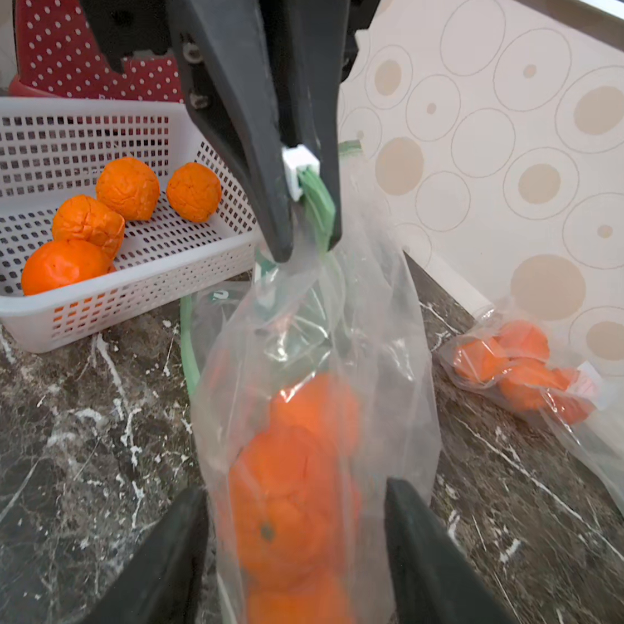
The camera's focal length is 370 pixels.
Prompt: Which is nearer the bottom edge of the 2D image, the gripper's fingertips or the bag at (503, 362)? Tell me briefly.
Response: The gripper's fingertips are closer to the bottom edge than the bag at (503, 362).

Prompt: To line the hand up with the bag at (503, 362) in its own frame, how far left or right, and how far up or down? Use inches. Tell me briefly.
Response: Move 10.0 inches to the right and 7.6 inches down.

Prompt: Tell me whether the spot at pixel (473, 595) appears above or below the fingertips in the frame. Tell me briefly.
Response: The spot at pixel (473, 595) appears below the fingertips in the frame.

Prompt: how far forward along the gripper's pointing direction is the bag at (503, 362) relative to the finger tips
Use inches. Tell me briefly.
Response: 12.4 inches along the approach axis.

